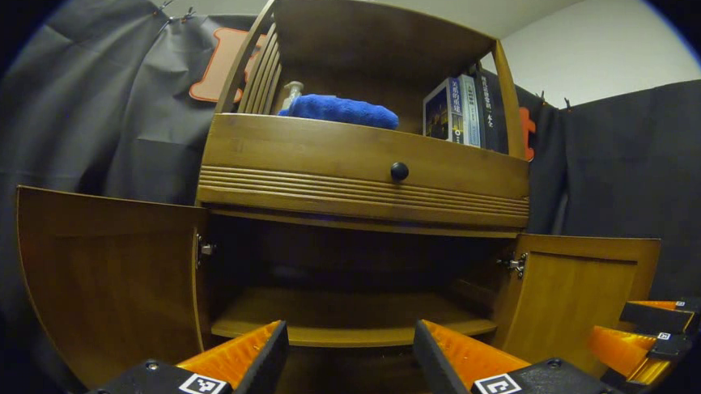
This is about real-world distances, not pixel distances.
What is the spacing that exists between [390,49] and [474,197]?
52.9cm

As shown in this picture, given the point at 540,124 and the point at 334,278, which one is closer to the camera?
the point at 334,278

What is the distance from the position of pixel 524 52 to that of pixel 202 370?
1.85 meters

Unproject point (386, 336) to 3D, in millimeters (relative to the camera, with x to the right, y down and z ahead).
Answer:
(58, 257, 360)

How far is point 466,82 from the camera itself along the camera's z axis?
0.53 m

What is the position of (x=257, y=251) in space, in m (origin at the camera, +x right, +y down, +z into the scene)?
(-0.240, 0.157, 0.624)

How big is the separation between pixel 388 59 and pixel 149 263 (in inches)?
30.37

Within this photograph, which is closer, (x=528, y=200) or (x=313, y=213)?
(x=313, y=213)

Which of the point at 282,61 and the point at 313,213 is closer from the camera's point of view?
the point at 313,213

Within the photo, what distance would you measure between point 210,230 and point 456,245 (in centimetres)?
54.0

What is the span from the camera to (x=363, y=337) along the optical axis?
1.165 feet

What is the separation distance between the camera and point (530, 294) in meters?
0.32

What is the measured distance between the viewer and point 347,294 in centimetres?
59.8

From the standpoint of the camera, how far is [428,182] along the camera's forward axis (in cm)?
36.0

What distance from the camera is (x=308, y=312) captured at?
459 mm

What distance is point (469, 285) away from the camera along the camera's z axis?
50.8 centimetres

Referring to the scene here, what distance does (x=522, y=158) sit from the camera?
40.2cm
